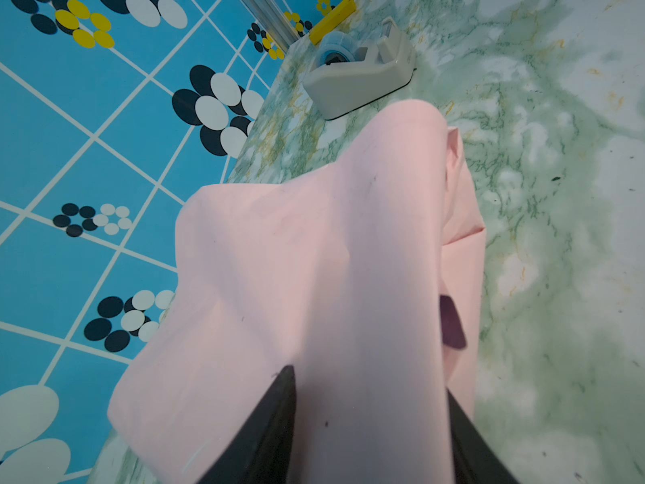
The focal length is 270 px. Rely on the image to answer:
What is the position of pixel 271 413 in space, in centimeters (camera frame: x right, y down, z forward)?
(-1.3, 4.2, 7.6)

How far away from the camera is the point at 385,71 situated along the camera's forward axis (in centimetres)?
25.2

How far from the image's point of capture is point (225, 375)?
0.432ft

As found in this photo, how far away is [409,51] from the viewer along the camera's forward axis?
25.6 cm

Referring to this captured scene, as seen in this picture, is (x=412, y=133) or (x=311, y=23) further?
(x=311, y=23)

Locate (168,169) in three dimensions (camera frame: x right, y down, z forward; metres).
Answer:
(-0.231, -0.105, 0.436)

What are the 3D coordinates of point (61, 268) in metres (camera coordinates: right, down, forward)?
(-0.301, 0.027, 0.355)

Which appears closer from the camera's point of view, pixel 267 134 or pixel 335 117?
pixel 335 117

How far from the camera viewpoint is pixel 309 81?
290 mm

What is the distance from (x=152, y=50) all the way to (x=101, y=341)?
1.281 ft

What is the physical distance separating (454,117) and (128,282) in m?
0.433

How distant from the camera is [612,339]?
9.9 cm

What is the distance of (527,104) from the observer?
163mm

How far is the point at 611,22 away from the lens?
146 millimetres

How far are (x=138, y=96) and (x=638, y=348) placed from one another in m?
0.555

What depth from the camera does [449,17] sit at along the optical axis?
0.845ft

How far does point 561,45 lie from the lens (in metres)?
0.163

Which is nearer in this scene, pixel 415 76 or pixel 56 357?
pixel 415 76

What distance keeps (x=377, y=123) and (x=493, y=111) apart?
133mm

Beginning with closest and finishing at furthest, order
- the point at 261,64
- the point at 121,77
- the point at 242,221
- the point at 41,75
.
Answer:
the point at 242,221 < the point at 41,75 < the point at 121,77 < the point at 261,64

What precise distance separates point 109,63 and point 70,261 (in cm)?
25.1

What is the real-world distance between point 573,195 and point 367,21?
385mm

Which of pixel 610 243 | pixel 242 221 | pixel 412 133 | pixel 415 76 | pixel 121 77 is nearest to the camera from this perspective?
pixel 412 133
